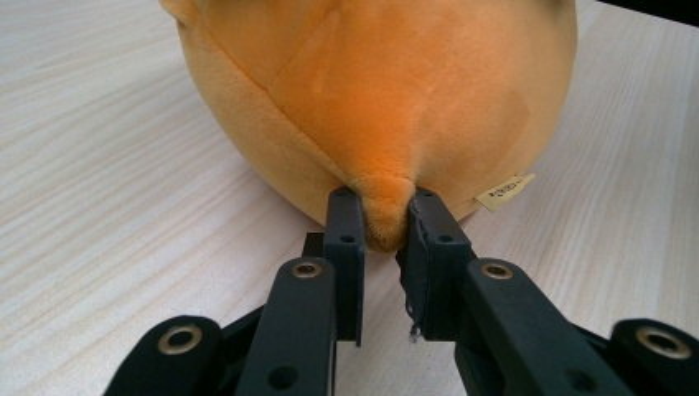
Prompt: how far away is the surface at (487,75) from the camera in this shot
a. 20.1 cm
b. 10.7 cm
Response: b.

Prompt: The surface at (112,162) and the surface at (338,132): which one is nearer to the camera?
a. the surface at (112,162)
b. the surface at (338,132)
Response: b.

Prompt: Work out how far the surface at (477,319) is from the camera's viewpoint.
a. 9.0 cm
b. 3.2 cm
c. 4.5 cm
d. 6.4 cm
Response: d.

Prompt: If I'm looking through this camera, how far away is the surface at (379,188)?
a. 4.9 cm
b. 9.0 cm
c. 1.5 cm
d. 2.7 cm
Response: b.

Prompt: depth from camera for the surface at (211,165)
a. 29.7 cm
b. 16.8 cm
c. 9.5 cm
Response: b.

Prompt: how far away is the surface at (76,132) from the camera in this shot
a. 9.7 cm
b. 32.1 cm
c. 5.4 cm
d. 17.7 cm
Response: d.

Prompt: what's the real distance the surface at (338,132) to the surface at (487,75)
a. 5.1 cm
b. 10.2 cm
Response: a.

